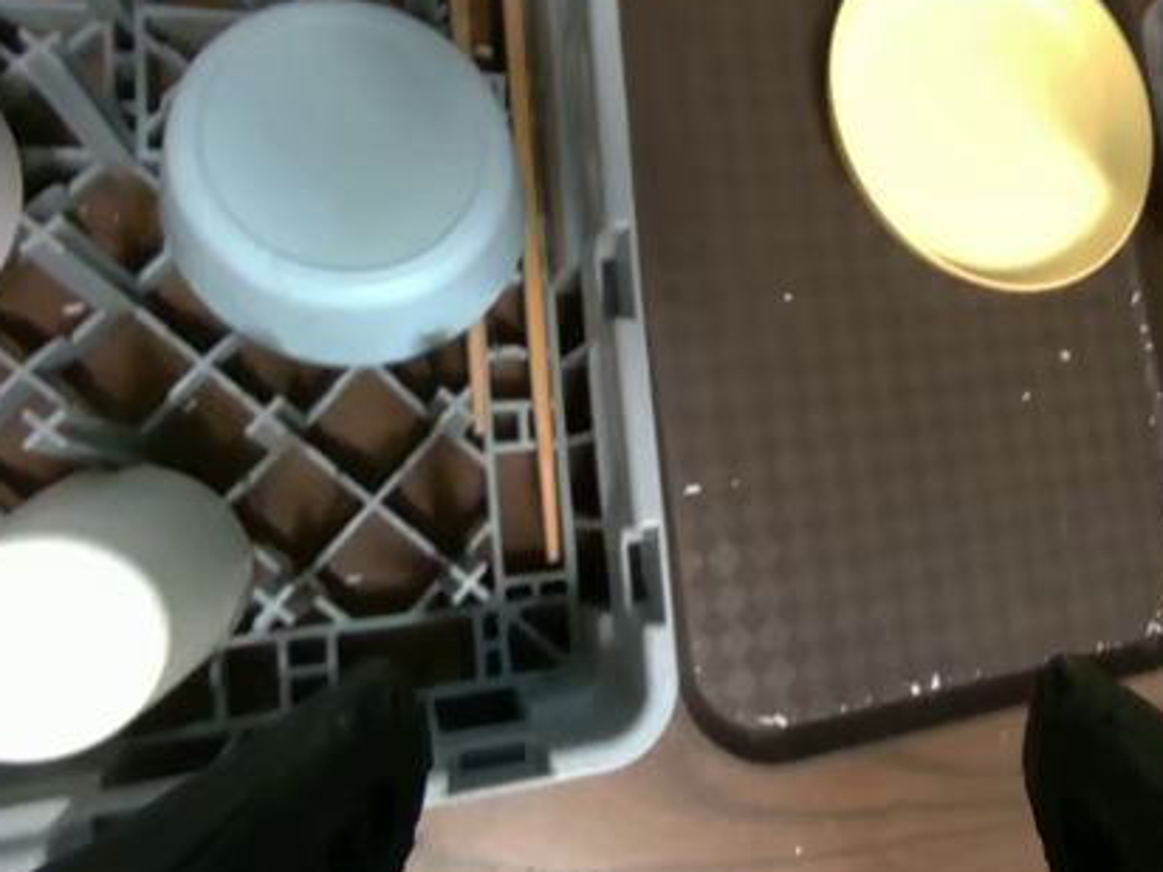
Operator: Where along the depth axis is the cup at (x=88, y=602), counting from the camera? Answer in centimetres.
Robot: About 22.6 centimetres.
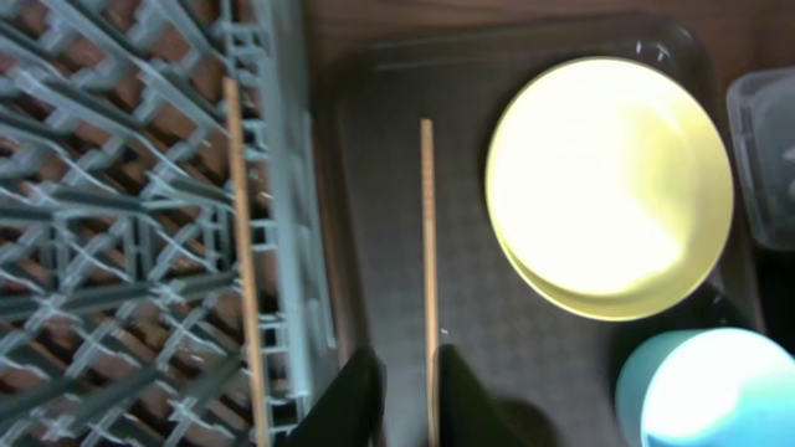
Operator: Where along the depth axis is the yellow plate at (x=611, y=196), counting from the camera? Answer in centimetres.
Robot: About 29.9 centimetres.
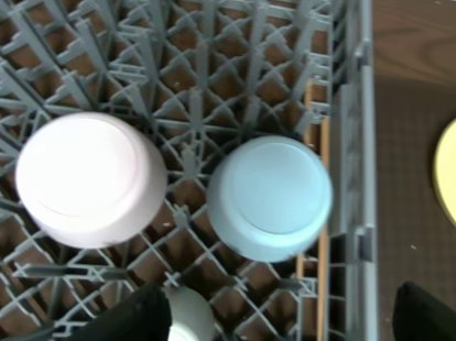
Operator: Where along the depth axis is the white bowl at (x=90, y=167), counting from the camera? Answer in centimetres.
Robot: About 28.0 centimetres.
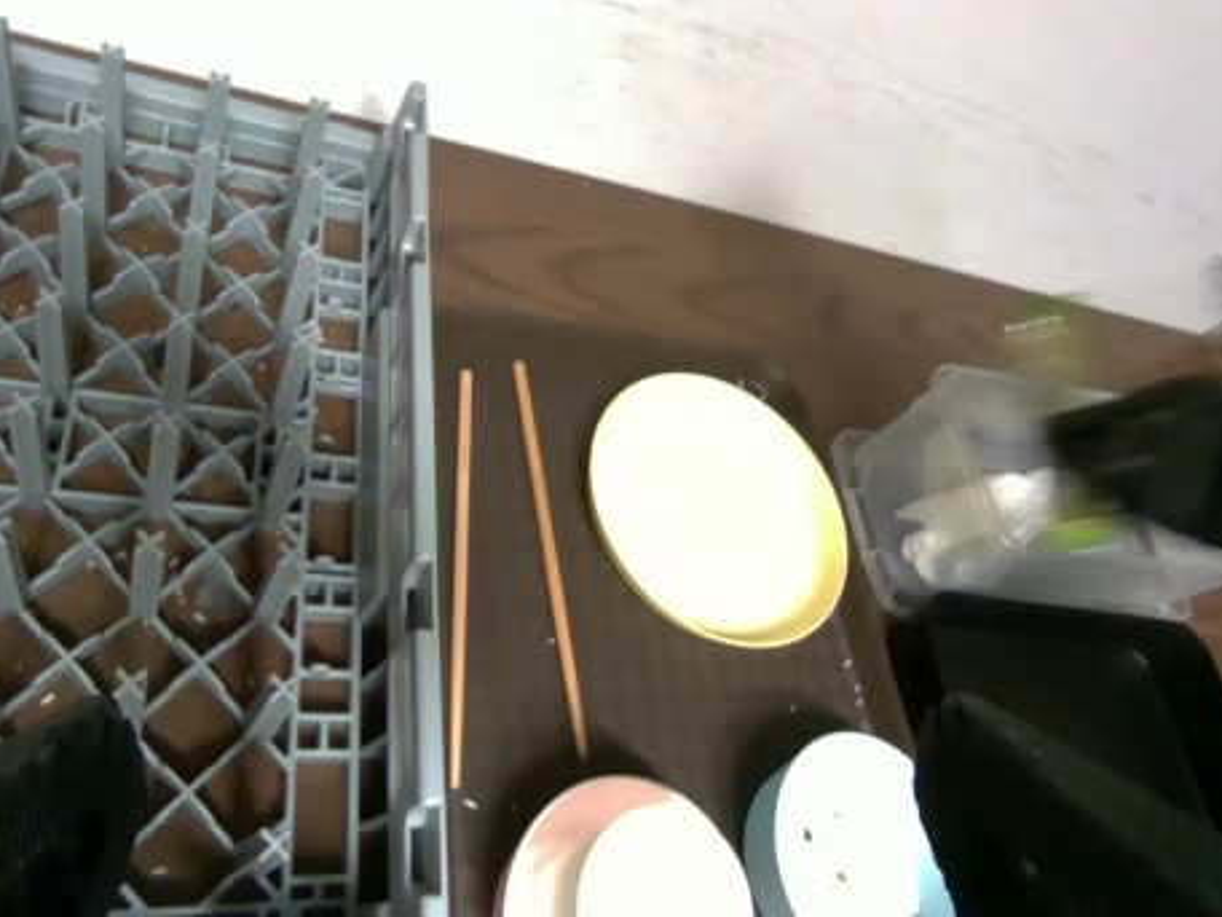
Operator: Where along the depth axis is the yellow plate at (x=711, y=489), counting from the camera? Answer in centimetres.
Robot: About 56.2 centimetres.
